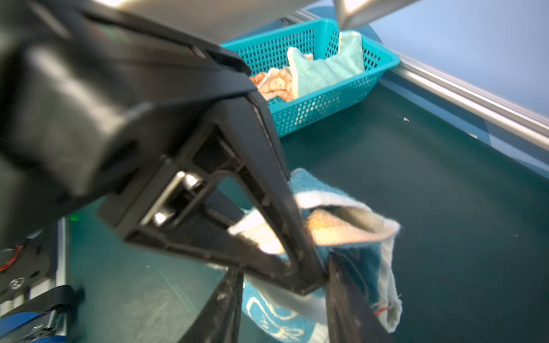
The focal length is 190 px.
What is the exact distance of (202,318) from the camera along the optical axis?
0.063 m

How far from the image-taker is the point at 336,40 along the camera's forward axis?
50.6 centimetres

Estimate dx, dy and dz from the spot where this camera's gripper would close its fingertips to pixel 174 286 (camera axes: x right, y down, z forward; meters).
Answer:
(-0.139, 0.117, 0.171)

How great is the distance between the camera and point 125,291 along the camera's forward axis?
10.43 inches

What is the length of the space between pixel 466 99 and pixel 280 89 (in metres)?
0.374

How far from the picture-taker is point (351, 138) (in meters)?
0.409

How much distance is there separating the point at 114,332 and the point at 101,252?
4.36 inches

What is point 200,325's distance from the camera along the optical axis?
0.200 ft

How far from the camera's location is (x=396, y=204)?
0.320 meters

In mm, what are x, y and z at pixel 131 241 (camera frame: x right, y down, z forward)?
(-53, 29, 71)

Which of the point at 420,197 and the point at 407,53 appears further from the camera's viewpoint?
the point at 407,53

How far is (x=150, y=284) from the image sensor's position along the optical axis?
26.8 cm

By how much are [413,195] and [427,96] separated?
0.245m

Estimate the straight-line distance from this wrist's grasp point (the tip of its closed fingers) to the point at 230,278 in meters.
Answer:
0.023

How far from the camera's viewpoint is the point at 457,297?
245mm

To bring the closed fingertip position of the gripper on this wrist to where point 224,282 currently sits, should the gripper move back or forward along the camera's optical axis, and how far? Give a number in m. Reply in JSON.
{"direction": "back", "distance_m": 0.017}

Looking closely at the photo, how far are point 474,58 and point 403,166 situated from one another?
0.228 metres

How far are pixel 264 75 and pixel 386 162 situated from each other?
35.1cm

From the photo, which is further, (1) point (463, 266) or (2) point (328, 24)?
(2) point (328, 24)

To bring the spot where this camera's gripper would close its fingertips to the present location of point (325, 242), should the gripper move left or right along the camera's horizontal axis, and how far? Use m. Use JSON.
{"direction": "right", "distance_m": 0.022}

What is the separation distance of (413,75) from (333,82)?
0.546 feet

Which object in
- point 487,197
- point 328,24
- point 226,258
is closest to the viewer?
point 226,258

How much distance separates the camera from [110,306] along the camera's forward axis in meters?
0.255

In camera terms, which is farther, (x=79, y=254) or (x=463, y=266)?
(x=79, y=254)

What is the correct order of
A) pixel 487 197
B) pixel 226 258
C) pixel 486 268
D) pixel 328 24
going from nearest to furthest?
pixel 226 258
pixel 486 268
pixel 487 197
pixel 328 24

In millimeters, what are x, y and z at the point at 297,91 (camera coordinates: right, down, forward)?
(52, -150, 460)

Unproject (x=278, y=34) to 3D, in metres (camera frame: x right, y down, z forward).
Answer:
(0.008, -0.295, 0.491)
